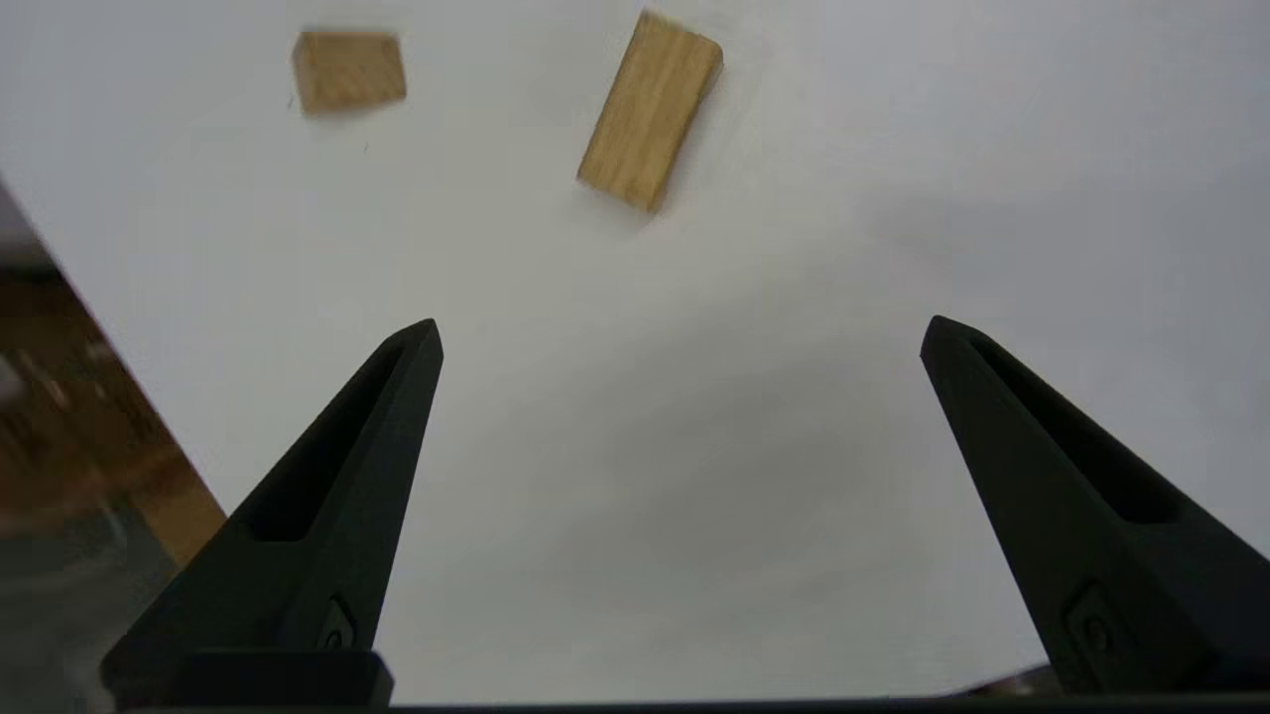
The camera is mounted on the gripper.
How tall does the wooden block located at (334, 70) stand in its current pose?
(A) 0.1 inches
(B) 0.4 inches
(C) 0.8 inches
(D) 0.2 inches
(C) 0.8 inches

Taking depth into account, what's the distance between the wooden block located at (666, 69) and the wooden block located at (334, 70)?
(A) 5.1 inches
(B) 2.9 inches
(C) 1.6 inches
(A) 5.1 inches

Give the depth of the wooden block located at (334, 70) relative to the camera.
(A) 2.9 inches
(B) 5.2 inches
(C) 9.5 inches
(C) 9.5 inches

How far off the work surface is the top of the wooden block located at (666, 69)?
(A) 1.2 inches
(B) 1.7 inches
(A) 1.2 inches

